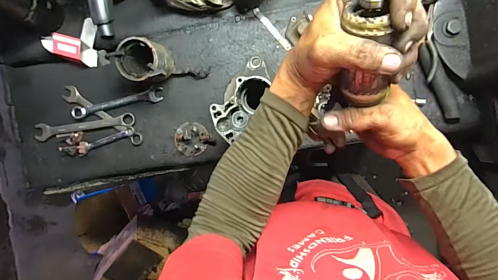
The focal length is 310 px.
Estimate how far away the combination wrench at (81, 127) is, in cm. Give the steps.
Opposite edges: (34, 135), (134, 123)
True span parallel to the image plane ≈ 21.7 cm
Apparent span = sqrt((134 - 34)^2 + (135 - 123)^2) = 101 px
Distance from the camera = focal length * true span / apparent span = 310 * 21.7 / 101 = 66.6 cm
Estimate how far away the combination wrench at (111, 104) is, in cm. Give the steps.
Opposite edges: (71, 115), (162, 95)
True span parallel to the image plane ≈ 20.1 cm
Apparent span = sqrt((162 - 71)^2 + (115 - 95)^2) = 93 px
Distance from the camera = focal length * true span / apparent span = 310 * 20.1 / 93 = 67.0 cm
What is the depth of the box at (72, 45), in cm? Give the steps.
Opposite edges: (40, 40), (94, 40)
True span parallel to the image plane ≈ 11.4 cm
Apparent span = 94 - 40 = 54 px
Distance from the camera = focal length * true span / apparent span = 310 * 11.4 / 54 = 65.4 cm
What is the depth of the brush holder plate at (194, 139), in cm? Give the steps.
Opposite edges: (177, 149), (206, 129)
True span parallel to the image plane ≈ 7.5 cm
Apparent span = sqrt((206 - 177)^2 + (149 - 129)^2) = 35 px
Distance from the camera = focal length * true span / apparent span = 310 * 7.5 / 35 = 66.4 cm
